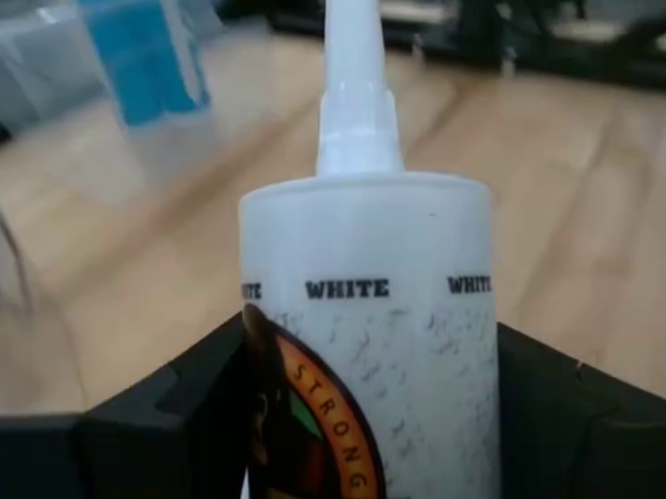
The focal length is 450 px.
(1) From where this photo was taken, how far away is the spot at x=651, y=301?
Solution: It's roughly 27.5 centimeters from the lens.
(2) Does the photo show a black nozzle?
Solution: No.
